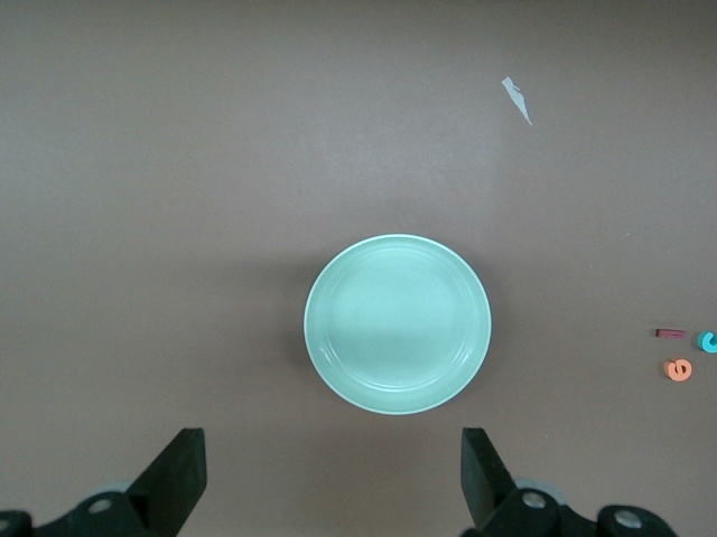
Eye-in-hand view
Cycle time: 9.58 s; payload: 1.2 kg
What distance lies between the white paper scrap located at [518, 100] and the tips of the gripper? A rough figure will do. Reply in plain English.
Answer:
The straight-line distance between the gripper tips and the white paper scrap located at [518, 100] is 41 centimeters.
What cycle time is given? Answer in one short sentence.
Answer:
The cycle time is 9.58 s.
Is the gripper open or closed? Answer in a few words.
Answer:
The gripper is open.
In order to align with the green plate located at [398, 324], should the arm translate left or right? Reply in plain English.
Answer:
Aligning the TCP with the green plate located at [398, 324] requires a shift to the right.
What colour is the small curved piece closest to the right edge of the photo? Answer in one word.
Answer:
Blue
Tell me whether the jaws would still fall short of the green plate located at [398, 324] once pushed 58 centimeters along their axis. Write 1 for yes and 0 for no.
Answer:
0
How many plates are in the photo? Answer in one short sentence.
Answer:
There is one plate.
